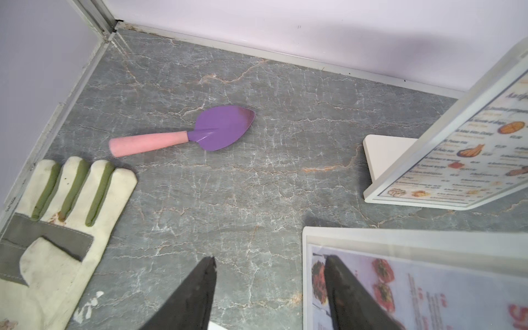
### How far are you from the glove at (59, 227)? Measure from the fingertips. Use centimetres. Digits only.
32.9

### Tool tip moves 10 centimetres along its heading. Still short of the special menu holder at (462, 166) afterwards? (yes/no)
yes

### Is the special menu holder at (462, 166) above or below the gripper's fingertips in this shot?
above

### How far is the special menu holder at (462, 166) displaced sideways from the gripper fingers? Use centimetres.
right: 22.1

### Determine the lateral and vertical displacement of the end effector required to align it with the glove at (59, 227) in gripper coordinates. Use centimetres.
left: 28.5 / down: 10.2

